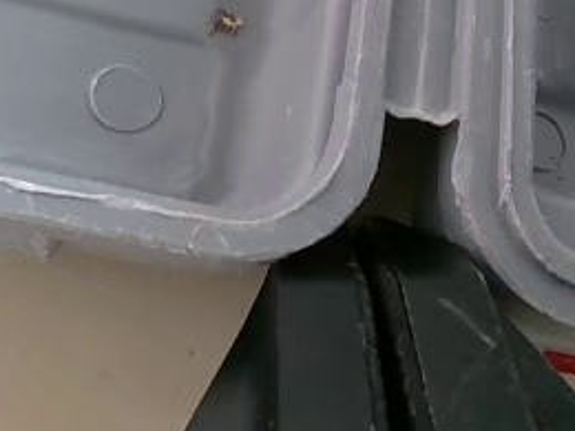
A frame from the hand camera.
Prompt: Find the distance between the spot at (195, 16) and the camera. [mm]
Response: 102 millimetres.

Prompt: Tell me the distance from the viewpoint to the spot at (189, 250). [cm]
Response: 7.5 centimetres.

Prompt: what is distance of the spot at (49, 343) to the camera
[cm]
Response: 9.9 centimetres.

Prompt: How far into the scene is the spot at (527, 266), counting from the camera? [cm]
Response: 8.2 centimetres.

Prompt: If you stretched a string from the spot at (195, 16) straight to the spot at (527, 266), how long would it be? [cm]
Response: 4.8 centimetres.

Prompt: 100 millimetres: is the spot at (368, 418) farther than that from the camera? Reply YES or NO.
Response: NO.

